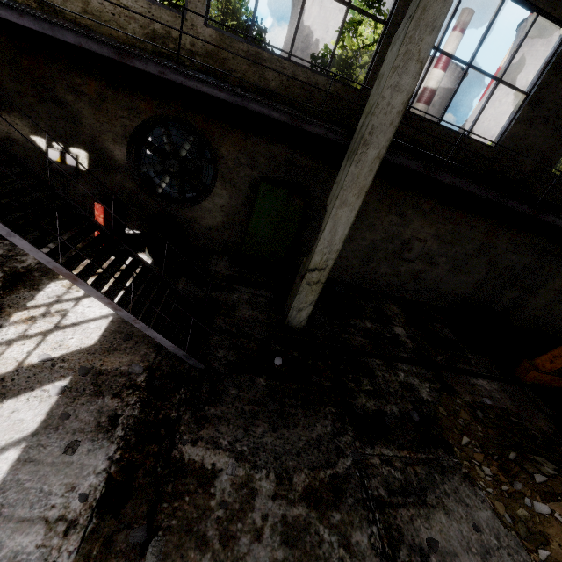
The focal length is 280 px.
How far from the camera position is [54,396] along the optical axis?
3635 mm

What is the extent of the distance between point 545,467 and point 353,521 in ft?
11.9

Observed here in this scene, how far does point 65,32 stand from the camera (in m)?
3.99

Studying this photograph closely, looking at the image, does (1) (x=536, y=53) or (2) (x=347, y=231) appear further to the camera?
(1) (x=536, y=53)

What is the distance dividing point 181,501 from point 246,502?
2.44 feet

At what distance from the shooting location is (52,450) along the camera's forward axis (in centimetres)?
316

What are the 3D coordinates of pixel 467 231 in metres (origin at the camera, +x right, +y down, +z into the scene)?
(5.85, -1.56, 8.81)

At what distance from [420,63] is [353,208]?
2.18 meters

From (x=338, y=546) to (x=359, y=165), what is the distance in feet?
17.1

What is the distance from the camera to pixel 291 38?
63344 millimetres

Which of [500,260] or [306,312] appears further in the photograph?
[500,260]

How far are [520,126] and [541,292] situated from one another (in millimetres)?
6362

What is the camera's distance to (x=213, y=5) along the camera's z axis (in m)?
10.0

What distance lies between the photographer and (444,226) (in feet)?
28.4

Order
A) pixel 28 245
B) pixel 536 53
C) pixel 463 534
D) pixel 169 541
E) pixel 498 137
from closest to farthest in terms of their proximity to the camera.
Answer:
pixel 169 541, pixel 28 245, pixel 463 534, pixel 498 137, pixel 536 53

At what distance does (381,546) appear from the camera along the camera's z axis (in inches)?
133

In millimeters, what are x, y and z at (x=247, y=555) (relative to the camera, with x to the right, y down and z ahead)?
(-353, 2865, 2934)

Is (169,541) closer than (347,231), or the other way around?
(169,541)

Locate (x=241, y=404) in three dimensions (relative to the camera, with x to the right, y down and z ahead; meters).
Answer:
(-0.61, 1.93, 4.39)

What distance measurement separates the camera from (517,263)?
9.60 meters

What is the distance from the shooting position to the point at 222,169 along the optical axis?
7.31m

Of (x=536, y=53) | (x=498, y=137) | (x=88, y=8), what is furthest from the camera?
(x=536, y=53)

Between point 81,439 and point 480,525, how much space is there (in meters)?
5.47
